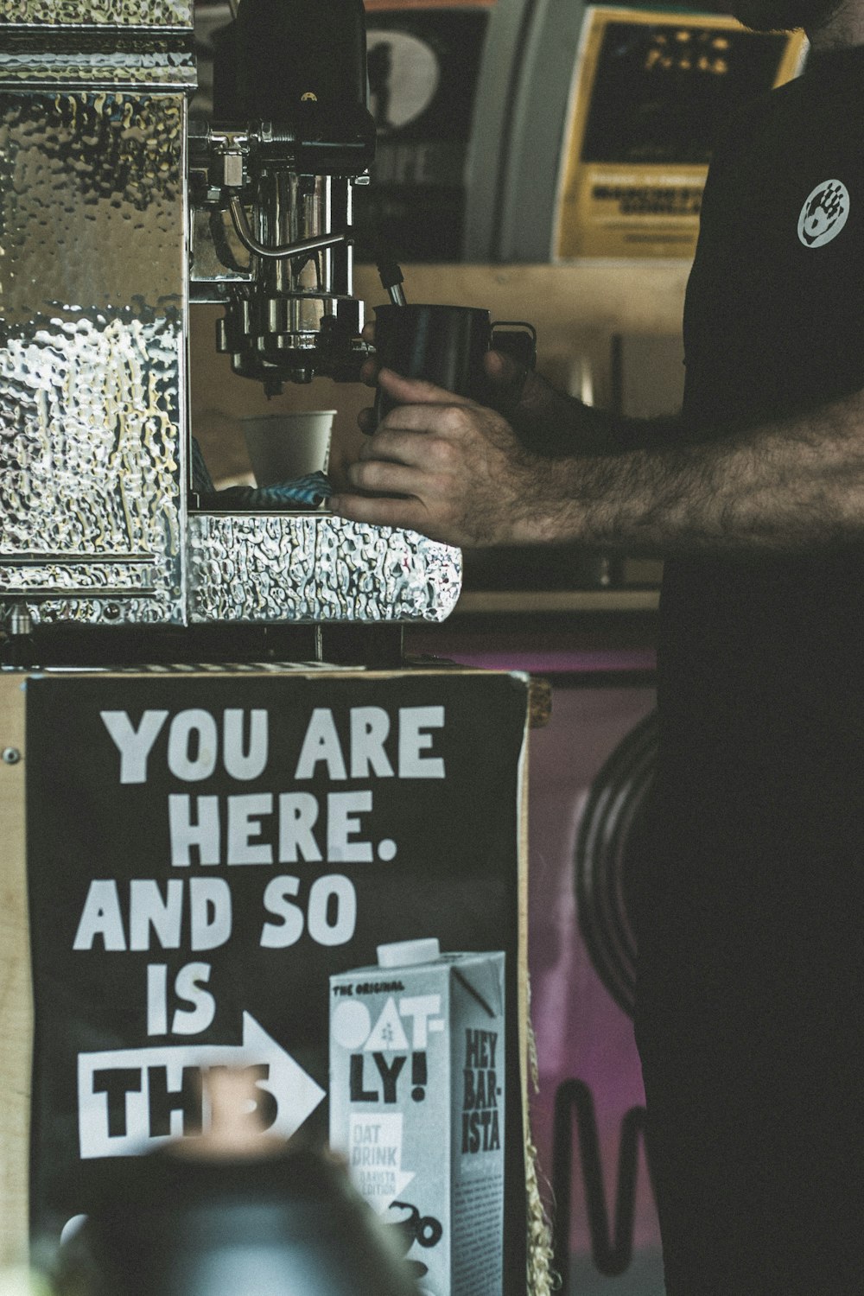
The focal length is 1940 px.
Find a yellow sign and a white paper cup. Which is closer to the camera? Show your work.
Yellow sign: at (654, 124), depth ~ 259.4 cm
White paper cup: at (288, 445), depth ~ 133.5 cm
Compare the depths: 133.5 < 259.4
Closer: white paper cup
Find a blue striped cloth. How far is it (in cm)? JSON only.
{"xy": [258, 494], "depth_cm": 125.0}
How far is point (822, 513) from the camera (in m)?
1.152
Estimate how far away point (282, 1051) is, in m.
1.148
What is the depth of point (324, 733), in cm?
116.8
